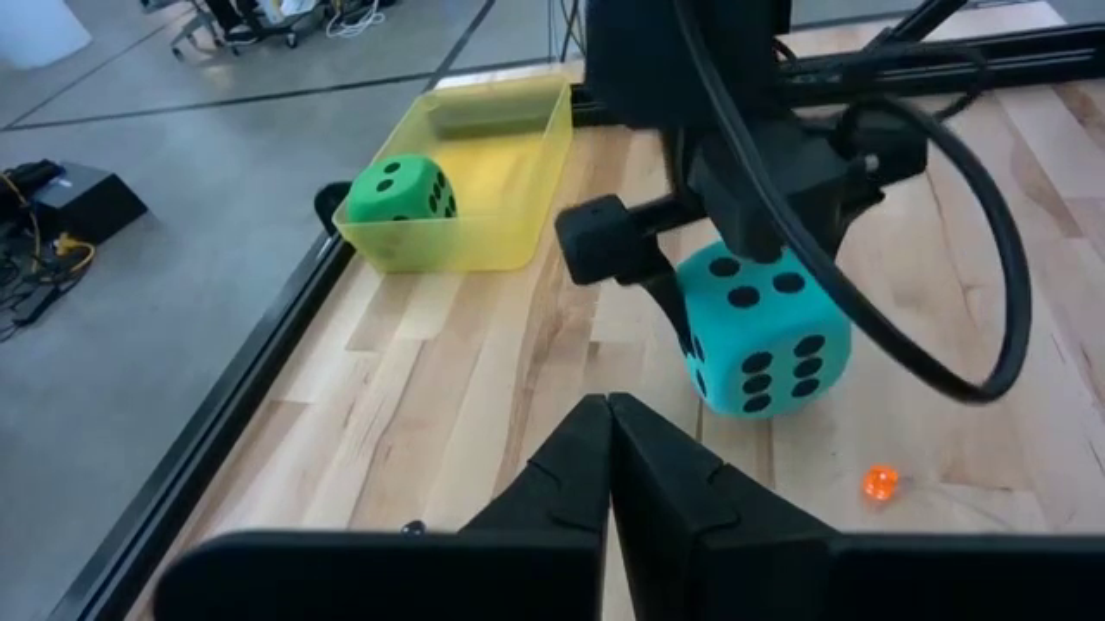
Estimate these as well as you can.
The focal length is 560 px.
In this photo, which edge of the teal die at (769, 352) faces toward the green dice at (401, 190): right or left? Left.
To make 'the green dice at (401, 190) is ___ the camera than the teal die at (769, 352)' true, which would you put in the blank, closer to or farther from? Farther from.
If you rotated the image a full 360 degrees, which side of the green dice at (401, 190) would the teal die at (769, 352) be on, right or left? Right.
